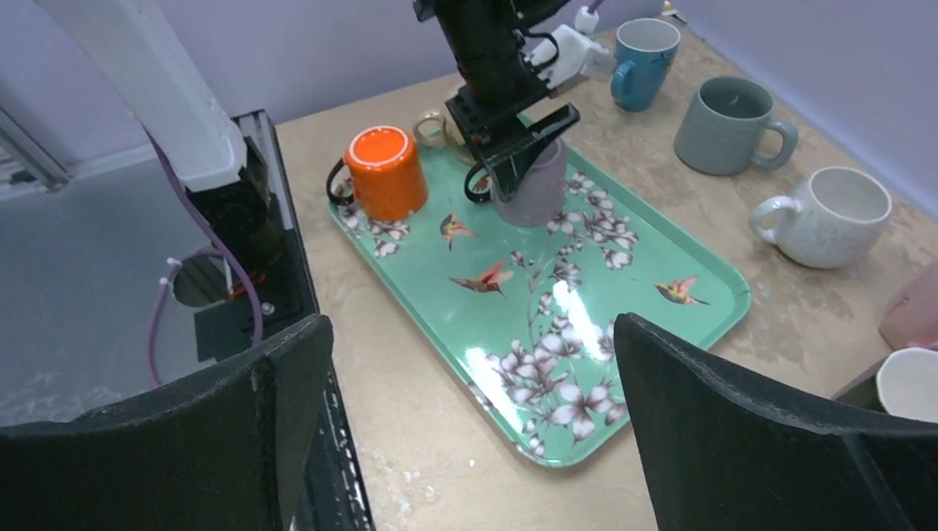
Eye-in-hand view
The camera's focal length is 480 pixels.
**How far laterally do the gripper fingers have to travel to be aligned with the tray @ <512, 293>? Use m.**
0.040 m right

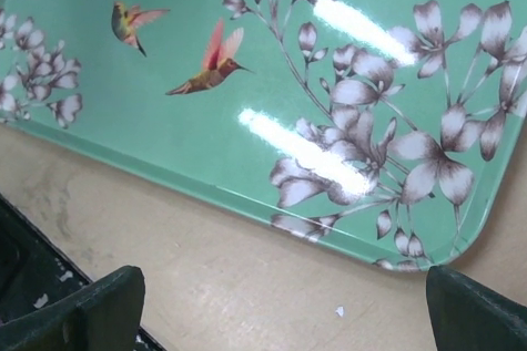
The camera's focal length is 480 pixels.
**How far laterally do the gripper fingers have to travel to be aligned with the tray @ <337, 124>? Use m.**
0.033 m right

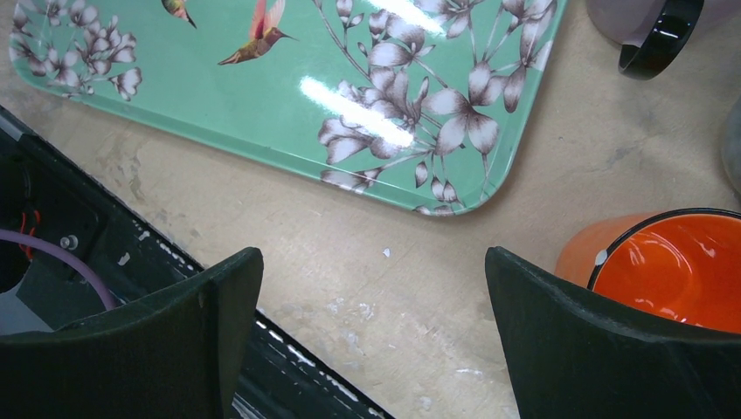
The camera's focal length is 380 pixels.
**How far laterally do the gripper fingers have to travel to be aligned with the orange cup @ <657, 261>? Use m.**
0.172 m right

